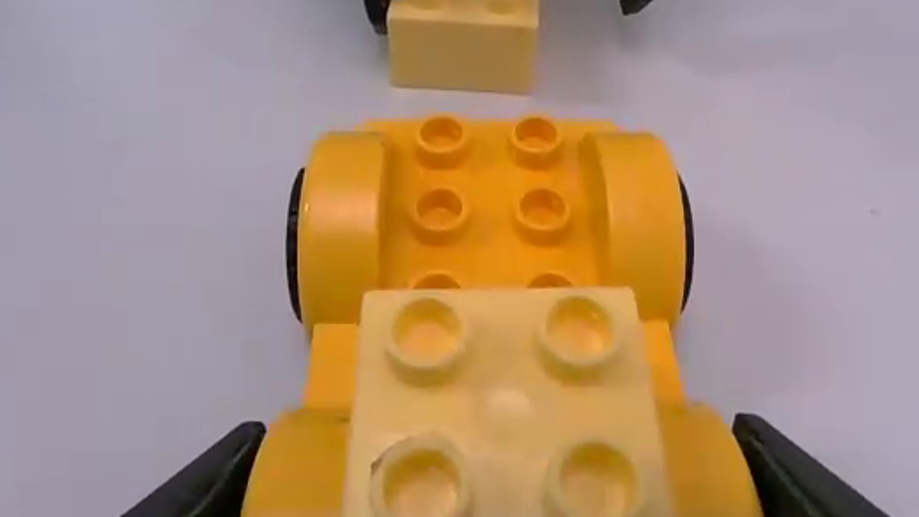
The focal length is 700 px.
<question>How should the jaws travel relative to themselves to get to the pale block seen at (x=509, y=390)? Use cm.</question>
<answer>right 0.1, up 2.4, back 1.3</answer>
